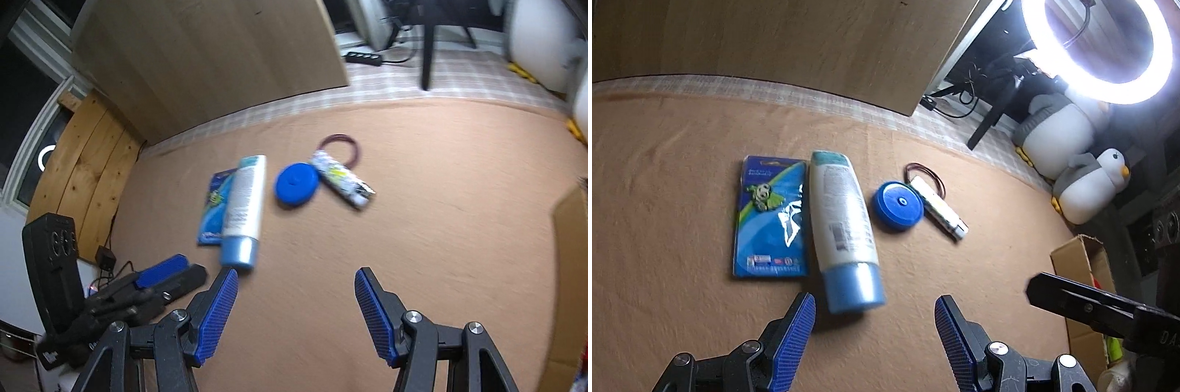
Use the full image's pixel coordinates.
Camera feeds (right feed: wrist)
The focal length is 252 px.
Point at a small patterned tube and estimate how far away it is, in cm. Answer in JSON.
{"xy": [941, 207], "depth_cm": 25.9}
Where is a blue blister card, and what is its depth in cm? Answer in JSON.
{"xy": [770, 218], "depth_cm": 18.3}
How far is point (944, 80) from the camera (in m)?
0.390
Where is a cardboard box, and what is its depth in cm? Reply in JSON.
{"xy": [1082, 263], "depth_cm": 28.4}
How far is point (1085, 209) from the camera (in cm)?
39.1
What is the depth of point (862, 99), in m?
0.314
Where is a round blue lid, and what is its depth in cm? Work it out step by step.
Pixel: (898, 206)
Edge pixels: (879, 187), (916, 224)
Apparent span = sqrt((916 - 879)^2 + (224 - 187)^2) = 52 px
Actual span: about 4.9 cm
Depth = focal length * actual span / apparent span = 252 * 4.9 / 52 = 23.7 cm
